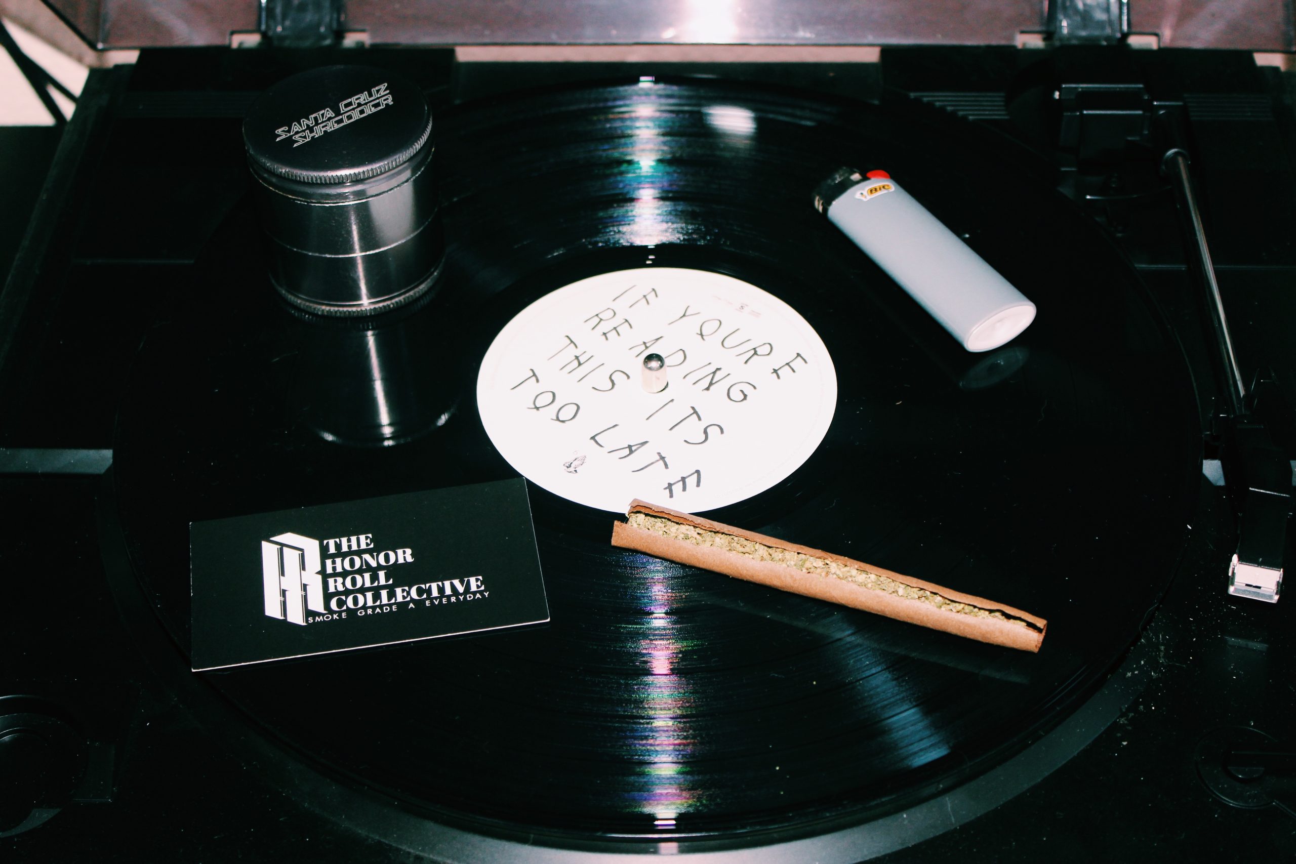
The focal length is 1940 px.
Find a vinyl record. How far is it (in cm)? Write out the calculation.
Position in the image: (666, 632)
Edges: (122, 500), (1195, 461)
Size in the image = sqrt((1195 - 122)^2 + (500 - 461)^2) = 1074 px
Real size ≈ 29.2 cm
Distance = focal length * real size / size in the image = 1940 * 29.2 / 1074 = 52.7 cm
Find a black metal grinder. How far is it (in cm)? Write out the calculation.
Position in the image: (345, 188)
Edges: (327, 66), (366, 313)
Size in the image = sqrt((366 - 327)^2 + (313 - 66)^2) = 250 px
Real size ≈ 7.0 cm
Distance = focal length * real size / size in the image = 1940 * 7.0 / 250 = 54.3 cm
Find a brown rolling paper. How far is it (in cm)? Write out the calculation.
Position in the image: (822, 574)
Edges: (616, 524), (1044, 636)
Size in the image = sqrt((1044 - 616)^2 + (636 - 524)^2) = 442 px
Real size ≈ 11.4 cm
Distance = focal length * real size / size in the image = 1940 * 11.4 / 442 = 50.0 cm
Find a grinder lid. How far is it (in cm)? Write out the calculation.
Position in the image: (337, 124)
Edges: (244, 136), (431, 114)
Size in the image = sqrt((431 - 244)^2 + (136 - 114)^2) = 188 px
Real size ≈ 5.2 cm
Distance = focal length * real size / size in the image = 1940 * 5.2 / 188 = 53.7 cm
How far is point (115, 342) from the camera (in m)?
0.570
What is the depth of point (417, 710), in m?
0.482
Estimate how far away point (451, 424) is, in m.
0.544
